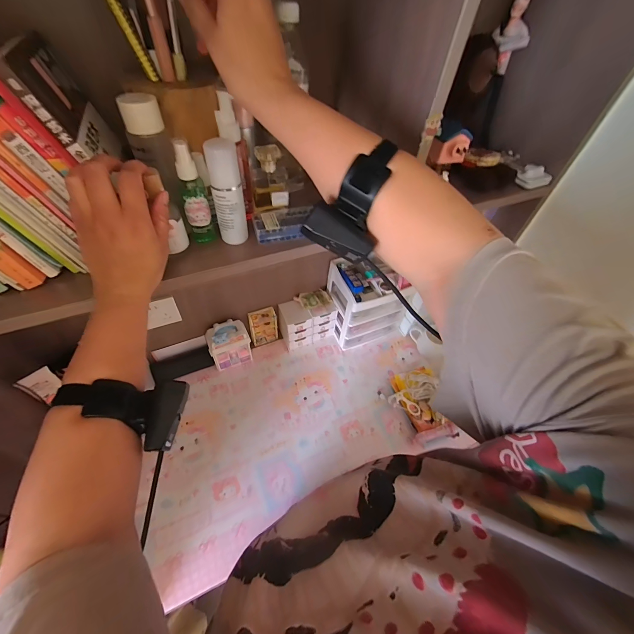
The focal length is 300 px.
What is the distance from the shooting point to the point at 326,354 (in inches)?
36.31

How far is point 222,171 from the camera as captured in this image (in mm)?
357

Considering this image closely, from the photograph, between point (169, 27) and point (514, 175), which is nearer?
point (169, 27)

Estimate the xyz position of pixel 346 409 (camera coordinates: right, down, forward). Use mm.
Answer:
(78, 254, 809)

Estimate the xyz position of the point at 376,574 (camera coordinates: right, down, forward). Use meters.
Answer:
(0.040, 0.175, 0.200)

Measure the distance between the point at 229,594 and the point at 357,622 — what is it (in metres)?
0.12

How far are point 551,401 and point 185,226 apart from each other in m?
0.42

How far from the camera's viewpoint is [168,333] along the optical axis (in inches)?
32.61

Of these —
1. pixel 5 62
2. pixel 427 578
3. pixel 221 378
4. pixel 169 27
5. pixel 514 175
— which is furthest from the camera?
pixel 221 378

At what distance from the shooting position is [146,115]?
32.7cm

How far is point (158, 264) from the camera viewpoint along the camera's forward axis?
33.5cm

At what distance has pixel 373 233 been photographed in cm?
29.5

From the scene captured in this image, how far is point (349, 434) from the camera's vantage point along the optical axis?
771mm

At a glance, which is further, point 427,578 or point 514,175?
point 514,175

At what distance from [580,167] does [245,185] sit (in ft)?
2.09

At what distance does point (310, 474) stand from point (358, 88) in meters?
0.78

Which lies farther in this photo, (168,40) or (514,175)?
(514,175)

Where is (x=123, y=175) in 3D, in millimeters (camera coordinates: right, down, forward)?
(-193, -140, 292)

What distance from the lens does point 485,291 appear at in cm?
23.8

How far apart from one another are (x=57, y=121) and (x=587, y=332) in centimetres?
48.0

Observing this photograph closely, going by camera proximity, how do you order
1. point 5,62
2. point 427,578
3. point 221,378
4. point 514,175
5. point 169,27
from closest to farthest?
point 427,578 → point 5,62 → point 169,27 → point 514,175 → point 221,378

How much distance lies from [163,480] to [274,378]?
1.180 ft

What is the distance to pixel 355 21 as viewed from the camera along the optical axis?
43.7 cm
